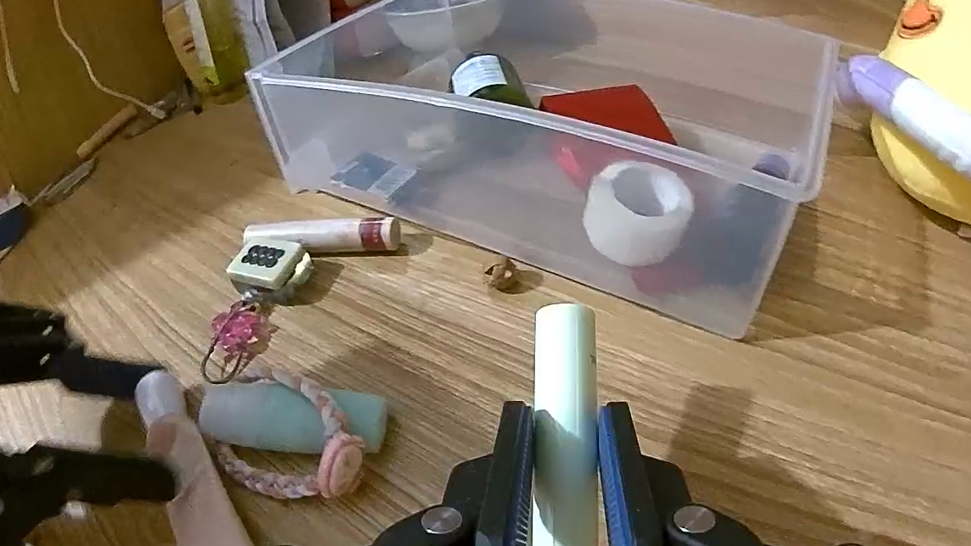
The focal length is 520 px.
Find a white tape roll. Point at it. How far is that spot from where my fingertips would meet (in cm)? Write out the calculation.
Where the fingertips would meet: pixel (563, 433), depth ≈ 12.9 cm
White tape roll: pixel (638, 212), depth ≈ 16.7 cm
Forward = object depth - fingertip depth = 16.7 - 12.9 = 3.8 cm
Right of the fingertips ≈ 2.5 cm
Down from the fingertips ≈ -6.2 cm
Straight-line distance = √(forward² + right² + down²) = √(3.8² + 2.5² + (-6.2)²) = 7.7 cm
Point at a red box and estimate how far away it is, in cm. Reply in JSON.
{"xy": [611, 110], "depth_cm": 25.8}
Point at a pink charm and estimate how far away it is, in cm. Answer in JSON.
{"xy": [238, 335], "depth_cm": 19.2}
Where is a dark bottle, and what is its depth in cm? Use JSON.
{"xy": [488, 80], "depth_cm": 24.6}
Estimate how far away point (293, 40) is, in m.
0.34
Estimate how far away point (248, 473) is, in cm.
15.0
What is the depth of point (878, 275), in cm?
20.9
